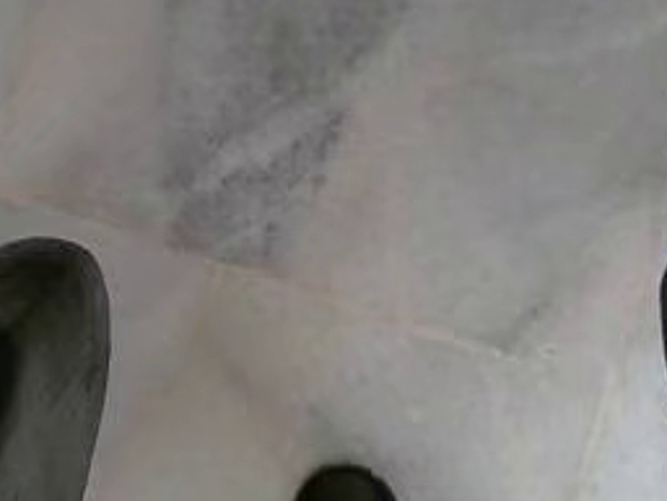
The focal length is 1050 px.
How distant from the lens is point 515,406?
652 millimetres

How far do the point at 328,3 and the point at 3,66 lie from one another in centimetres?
22.6

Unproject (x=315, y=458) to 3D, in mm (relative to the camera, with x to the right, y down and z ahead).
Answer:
(-12, 128, 657)

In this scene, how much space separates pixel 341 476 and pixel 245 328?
0.109 meters

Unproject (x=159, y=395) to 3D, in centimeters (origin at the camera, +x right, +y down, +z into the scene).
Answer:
(-11.1, 9.3, 66.8)

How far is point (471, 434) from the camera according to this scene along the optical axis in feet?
2.139

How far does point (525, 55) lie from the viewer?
2.224 feet

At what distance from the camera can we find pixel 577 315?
0.657 meters

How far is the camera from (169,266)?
678 mm

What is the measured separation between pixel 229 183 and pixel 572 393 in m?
0.249

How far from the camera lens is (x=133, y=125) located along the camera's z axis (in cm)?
69.1

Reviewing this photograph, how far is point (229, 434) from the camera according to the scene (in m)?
0.662

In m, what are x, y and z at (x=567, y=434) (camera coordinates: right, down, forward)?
(0.139, 0.110, 0.648)

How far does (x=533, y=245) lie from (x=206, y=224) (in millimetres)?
207

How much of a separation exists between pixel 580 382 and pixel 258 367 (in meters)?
0.196

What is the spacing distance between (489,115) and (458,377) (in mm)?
166

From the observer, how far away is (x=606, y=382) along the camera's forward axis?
0.651 metres

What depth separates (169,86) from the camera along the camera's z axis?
0.692 meters
